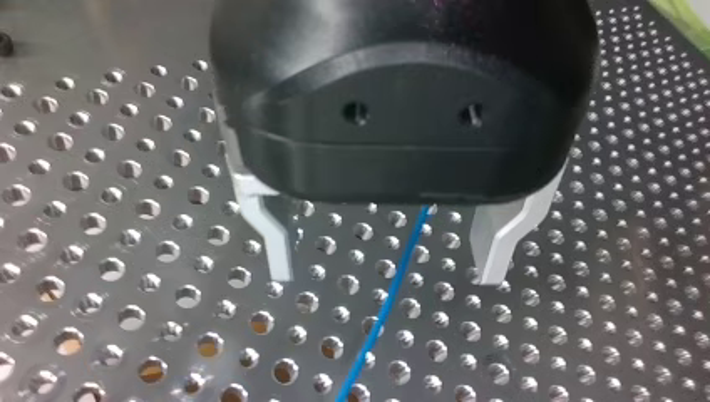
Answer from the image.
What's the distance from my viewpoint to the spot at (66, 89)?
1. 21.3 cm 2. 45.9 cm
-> 1
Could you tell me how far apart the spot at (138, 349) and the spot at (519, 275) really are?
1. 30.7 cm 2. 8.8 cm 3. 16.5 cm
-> 3
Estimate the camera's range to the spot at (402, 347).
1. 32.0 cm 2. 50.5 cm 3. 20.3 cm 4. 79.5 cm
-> 3
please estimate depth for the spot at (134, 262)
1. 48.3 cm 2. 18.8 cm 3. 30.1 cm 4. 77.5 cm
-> 2
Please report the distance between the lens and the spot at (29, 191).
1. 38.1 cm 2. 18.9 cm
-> 2
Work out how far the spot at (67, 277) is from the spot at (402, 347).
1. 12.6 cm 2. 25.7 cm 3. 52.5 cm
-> 1
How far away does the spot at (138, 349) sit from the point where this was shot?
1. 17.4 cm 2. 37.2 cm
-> 1
